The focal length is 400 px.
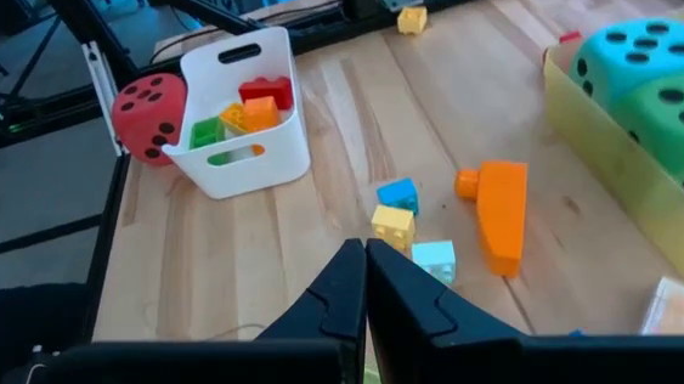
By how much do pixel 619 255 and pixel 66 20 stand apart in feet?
2.113

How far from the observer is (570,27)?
0.499 m

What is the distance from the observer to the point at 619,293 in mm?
292

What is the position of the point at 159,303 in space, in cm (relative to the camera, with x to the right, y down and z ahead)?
(-17.0, 10.3, 36.1)

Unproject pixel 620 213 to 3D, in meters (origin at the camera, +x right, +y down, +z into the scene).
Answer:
(0.231, 0.018, 0.331)

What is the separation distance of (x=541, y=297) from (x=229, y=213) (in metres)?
0.299

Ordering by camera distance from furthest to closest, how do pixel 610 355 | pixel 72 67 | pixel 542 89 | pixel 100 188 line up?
pixel 72 67 > pixel 100 188 > pixel 542 89 > pixel 610 355

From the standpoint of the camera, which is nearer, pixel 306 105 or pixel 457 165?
pixel 457 165

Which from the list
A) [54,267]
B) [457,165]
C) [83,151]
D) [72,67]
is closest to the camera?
[457,165]

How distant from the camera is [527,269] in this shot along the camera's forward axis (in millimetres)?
317

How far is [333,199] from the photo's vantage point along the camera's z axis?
0.400 metres

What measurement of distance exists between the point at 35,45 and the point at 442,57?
3.476 meters

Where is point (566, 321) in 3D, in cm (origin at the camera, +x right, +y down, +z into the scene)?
(16.2, 9.3, 28.7)

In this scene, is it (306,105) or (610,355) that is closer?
(610,355)

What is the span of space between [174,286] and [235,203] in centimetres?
10.3

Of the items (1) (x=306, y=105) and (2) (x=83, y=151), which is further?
(2) (x=83, y=151)

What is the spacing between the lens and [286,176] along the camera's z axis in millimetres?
418

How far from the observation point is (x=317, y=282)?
78mm

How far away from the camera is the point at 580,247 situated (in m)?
0.320

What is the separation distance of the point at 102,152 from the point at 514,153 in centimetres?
212.0

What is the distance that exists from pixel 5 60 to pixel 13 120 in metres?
3.057

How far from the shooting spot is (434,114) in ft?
1.468

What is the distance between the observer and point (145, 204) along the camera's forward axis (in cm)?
44.7
